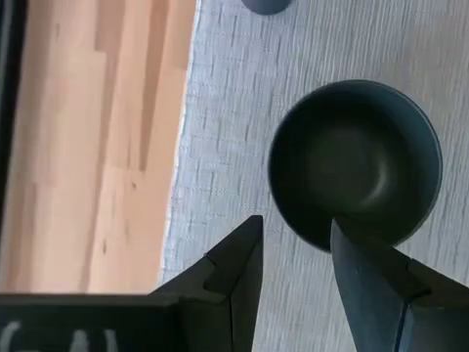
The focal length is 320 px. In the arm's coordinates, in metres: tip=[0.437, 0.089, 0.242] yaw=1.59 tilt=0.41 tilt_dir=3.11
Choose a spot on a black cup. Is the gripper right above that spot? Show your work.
Black cup: at (356, 155)
Spot straight below the gripper: (284, 212)
Gap right in the image ≈ 0.077 m
Gap up in the image ≈ 0.055 m
Image right, in the arm's axes = (cos(yaw), sin(yaw)) = (cos(1.59), sin(1.59)) = (-0.019, 1.000)
Image up, in the arm's axes = (-sin(yaw), cos(yaw)) = (-1.000, -0.019)
Move = gap right × image right + gap up × image up = 0.077 × (-0.019, 1.000) + 0.055 × (-1.000, -0.019) = (-0.056, 0.076) m
Target = tip + move = (0.437, 0.089) + (-0.056, 0.076) = (0.381, 0.165) m
Length of the move = √((-0.056)² + 0.076²) = 0.094 m
Lined up (within 0.02 m)? 0.094 ≥ 0.02, so no
